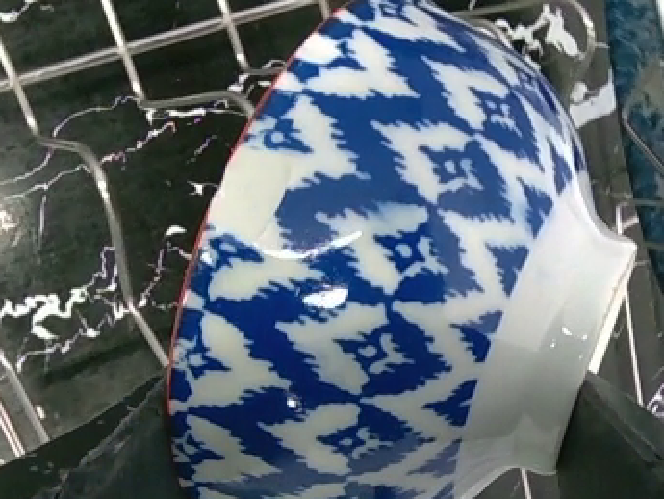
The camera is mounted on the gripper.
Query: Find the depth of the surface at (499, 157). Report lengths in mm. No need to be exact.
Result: Approximately 117 mm.
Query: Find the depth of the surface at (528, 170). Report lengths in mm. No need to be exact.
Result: Approximately 120 mm.
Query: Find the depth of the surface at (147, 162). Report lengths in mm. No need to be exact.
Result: Approximately 248 mm.
